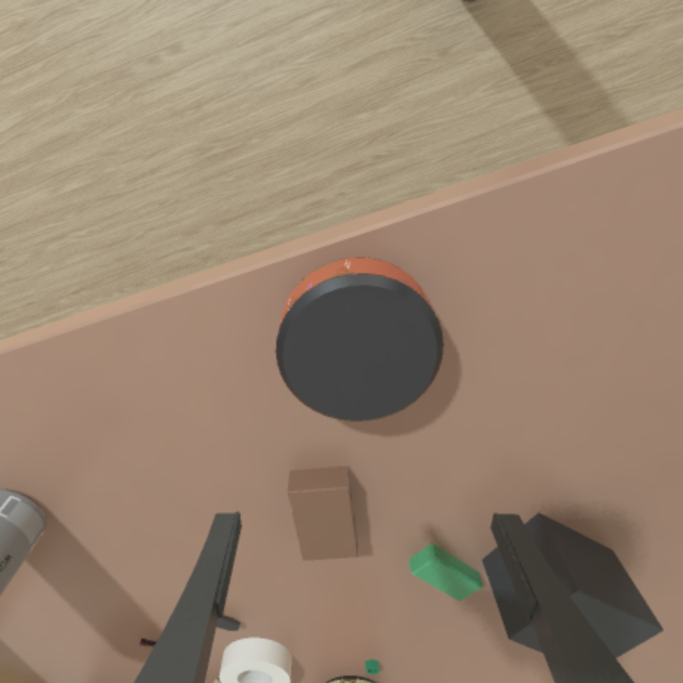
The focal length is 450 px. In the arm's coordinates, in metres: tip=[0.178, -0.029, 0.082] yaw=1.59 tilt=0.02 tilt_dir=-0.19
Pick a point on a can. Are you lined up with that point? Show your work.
Can: at (358, 340)
Spot straight below the gripper: (350, 337)
Offset right in the image ≈ 0.004 m
Offset up in the image ≈ -0.002 m
Image right, in the arm's axes = (cos(yaw), sin(yaw)) = (cos(1.59), sin(1.59)) = (-0.019, 1.000)
Image up, in the arm's axes = (-sin(yaw), cos(yaw)) = (-1.000, -0.019)
Move = offset right * image right + offset up * image up = 0.004 * (-0.019, 1.000) + (-0.002) * (-1.000, -0.019) = (0.002, 0.004) m
New position = tip + move = (0.178, -0.029) + (0.002, 0.004) = (0.180, -0.025) m
Length of the move = sqrt(0.002^2 + 0.004^2) = 0.004 m
Lined up (within 0.02 m)? 0.004 < 0.02, so yes
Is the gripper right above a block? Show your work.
Block: at (446, 572)
Spot straight below the gripper: (350, 337)
Offset right in the image ≈ 0.077 m
Offset up in the image ≈ -0.206 m
Image right, in the arm's axes = (cos(yaw), sin(yaw)) = (cos(1.59), sin(1.59)) = (-0.019, 1.000)
Image up, in the arm's axes = (-sin(yaw), cos(yaw)) = (-1.000, -0.019)
Move = offset right * image right + offset up * image up = 0.077 * (-0.019, 1.000) + (-0.206) * (-1.000, -0.019) = (0.205, 0.081) m
New position = tip + move = (0.178, -0.029) + (0.205, 0.081) = (0.383, 0.052) m
Length of the move = sqrt(0.205^2 + 0.081^2) = 0.220 m
Lined up (within 0.02 m)? 0.220 >= 0.02, so no
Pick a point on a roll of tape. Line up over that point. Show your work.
Roll of tape: at (259, 659)
Spot straight below the gripper: (350, 337)
Offset right in the image ≈ -0.071 m
Offset up in the image ≈ -0.323 m
Image right, in the arm's axes = (cos(yaw), sin(yaw)) = (cos(1.59), sin(1.59)) = (-0.019, 1.000)
Image up, in the arm's axes = (-sin(yaw), cos(yaw)) = (-1.000, -0.019)
Move = offset right * image right + offset up * image up = -0.071 * (-0.019, 1.000) + (-0.323) * (-1.000, -0.019) = (0.324, -0.065) m
New position = tip + move = (0.178, -0.029) + (0.324, -0.065) = (0.502, -0.094) m
Length of the move = sqrt(0.324^2 + (-0.065)^2) = 0.330 m
Lined up before moving (within 0.02 m)? 0.330 >= 0.02, so no
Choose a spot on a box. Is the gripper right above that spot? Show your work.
Box: at (322, 512)
Spot straight below the gripper: (350, 337)
Offset right in the image ≈ -0.015 m
Offset up in the image ≈ -0.138 m
Image right, in the arm's axes = (cos(yaw), sin(yaw)) = (cos(1.59), sin(1.59)) = (-0.019, 1.000)
Image up, in the arm's axes = (-sin(yaw), cos(yaw)) = (-1.000, -0.019)
Move = offset right * image right + offset up * image up = -0.015 * (-0.019, 1.000) + (-0.138) * (-1.000, -0.019) = (0.138, -0.012) m
New position = tip + move = (0.178, -0.029) + (0.138, -0.012) = (0.316, -0.041) m
Length of the move = sqrt(0.138^2 + (-0.012)^2) = 0.139 m
Lined up (within 0.02 m)? 0.139 >= 0.02, so no
